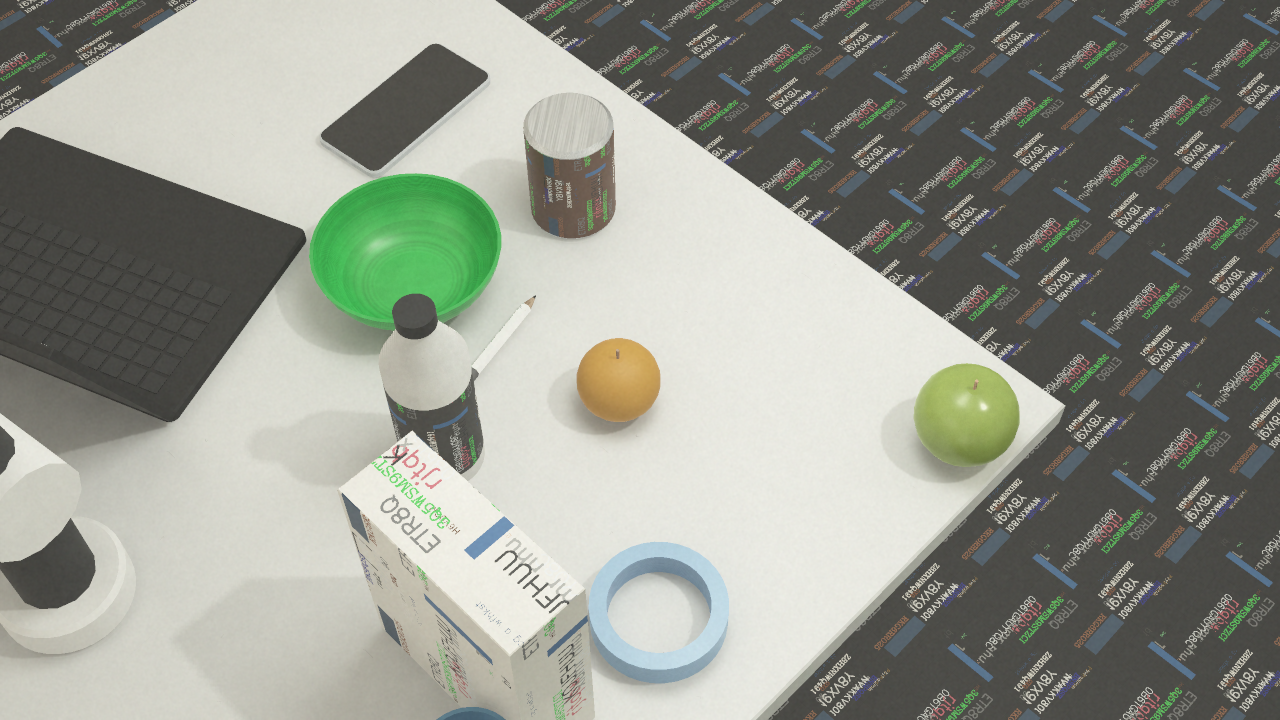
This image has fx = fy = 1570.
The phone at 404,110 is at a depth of 1.43 m.
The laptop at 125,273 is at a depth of 1.32 m.
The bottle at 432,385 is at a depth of 1.10 m.
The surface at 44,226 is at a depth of 1.35 m.
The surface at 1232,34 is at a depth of 2.64 m.
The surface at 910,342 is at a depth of 1.29 m.
